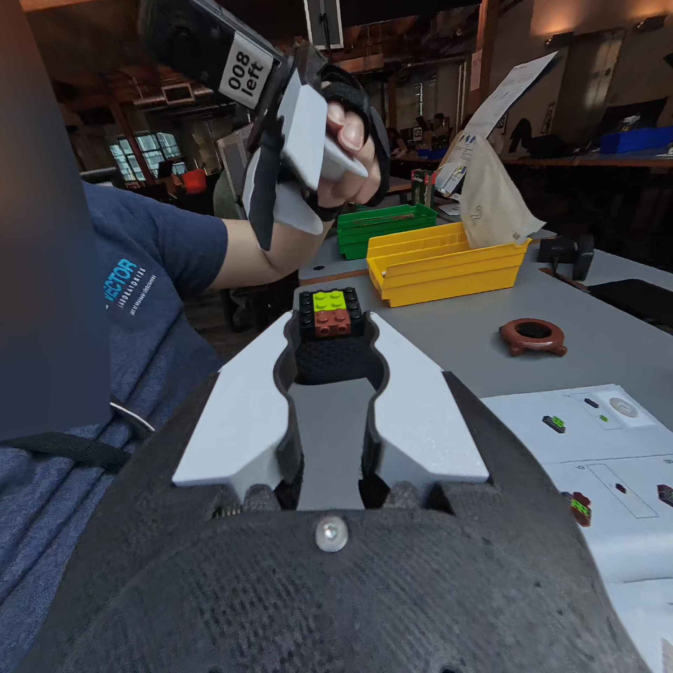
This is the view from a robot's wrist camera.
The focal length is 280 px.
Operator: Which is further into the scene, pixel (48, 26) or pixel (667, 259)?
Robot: pixel (48, 26)
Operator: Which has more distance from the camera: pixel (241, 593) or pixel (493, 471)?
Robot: pixel (493, 471)
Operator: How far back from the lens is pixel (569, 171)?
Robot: approximately 2.00 meters
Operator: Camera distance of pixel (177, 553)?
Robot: approximately 0.05 meters
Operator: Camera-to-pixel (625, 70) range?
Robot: approximately 4.01 meters
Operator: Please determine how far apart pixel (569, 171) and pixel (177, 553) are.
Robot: approximately 2.84 meters
